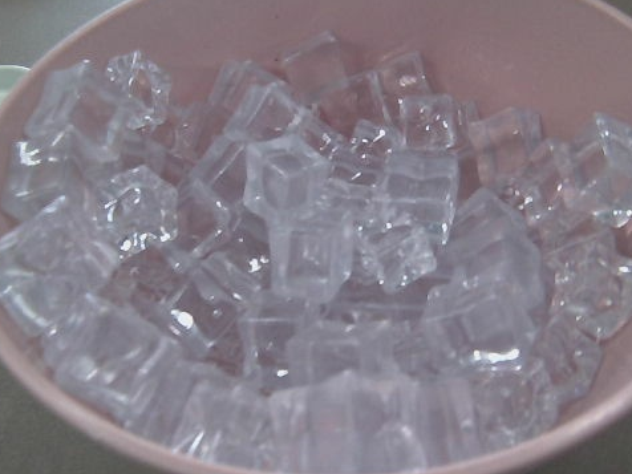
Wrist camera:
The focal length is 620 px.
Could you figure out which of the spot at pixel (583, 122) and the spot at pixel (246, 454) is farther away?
The spot at pixel (583, 122).
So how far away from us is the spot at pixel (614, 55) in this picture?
194 mm.
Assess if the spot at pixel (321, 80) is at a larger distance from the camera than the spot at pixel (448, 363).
Yes.
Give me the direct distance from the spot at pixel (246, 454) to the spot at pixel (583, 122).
156 mm.
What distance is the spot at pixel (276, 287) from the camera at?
191 mm.
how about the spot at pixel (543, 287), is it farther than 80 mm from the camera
Yes.
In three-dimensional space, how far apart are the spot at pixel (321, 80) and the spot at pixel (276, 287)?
100 mm.
